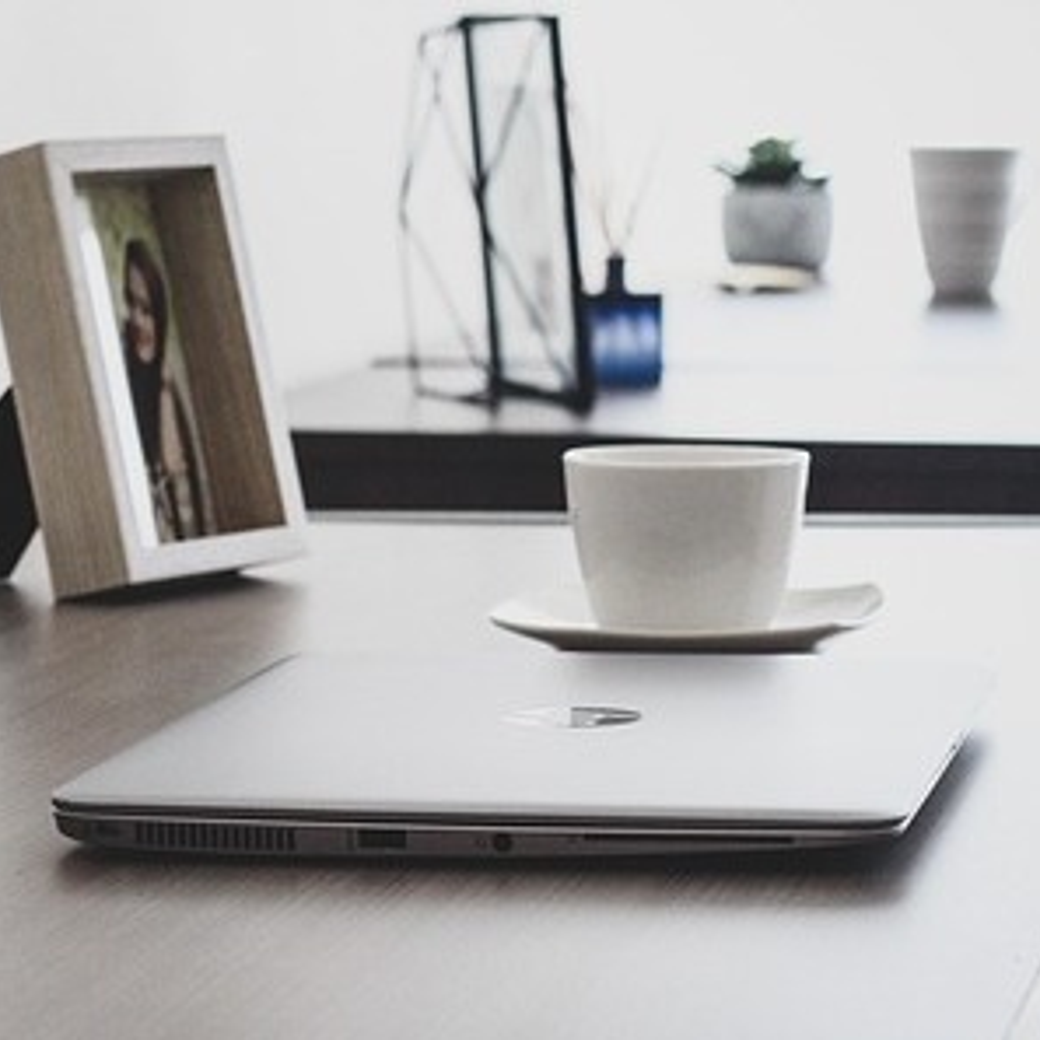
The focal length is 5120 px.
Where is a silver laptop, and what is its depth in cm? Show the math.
Position in the image: (541, 754)
Opposite edges: (57, 789), (968, 726)
Size in pixels = √((968 - 57)² + (789 - 726)²) = 913 px
Physical size ≈ 30.7 cm
Distance from the camera = focal length × physical size / size in pixels = 5120 × 30.7 / 913 = 172.2 cm
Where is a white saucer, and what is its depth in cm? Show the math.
Position in the image: (775, 639)
Opposite edges: (491, 621), (877, 611)
Size in pixels = √((877 - 491)² + (621 - 611)²) = 386 px
Physical size ≈ 15.2 cm
Distance from the camera = focal length × physical size / size in pixels = 5120 × 15.2 / 386 = 201.6 cm
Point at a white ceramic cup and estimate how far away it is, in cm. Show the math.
Position in the image: (684, 534)
Opposite edges: (572, 530), (796, 530)
Size in pixels = 796 - 572 = 224 px
Physical size ≈ 8.6 cm
Distance from the camera = focal length × physical size / size in pixels = 5120 × 8.6 / 224 = 196.6 cm
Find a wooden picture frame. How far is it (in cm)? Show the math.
Position in the image: (138, 362)
Opposite edges: (82, 141), (190, 576)
Size in pixels = √((190 - 82)² + (576 - 141)²) = 448 px
Physical size ≈ 19.2 cm
Distance from the camera = focal length × physical size / size in pixels = 5120 × 19.2 / 448 = 219.4 cm
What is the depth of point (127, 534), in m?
2.141
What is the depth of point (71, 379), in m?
2.142
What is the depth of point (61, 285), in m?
2.146
